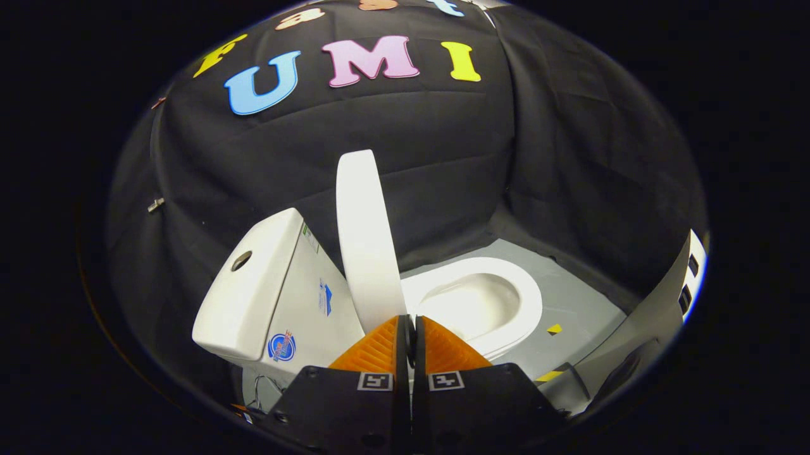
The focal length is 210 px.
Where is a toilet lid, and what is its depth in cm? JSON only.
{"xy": [366, 246], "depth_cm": 12.9}
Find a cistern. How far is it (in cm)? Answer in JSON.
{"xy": [254, 284], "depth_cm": 17.7}
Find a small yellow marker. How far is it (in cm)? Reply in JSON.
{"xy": [554, 328], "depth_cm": 63.6}
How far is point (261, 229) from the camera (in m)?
0.317
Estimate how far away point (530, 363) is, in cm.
53.8
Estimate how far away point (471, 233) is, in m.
1.178
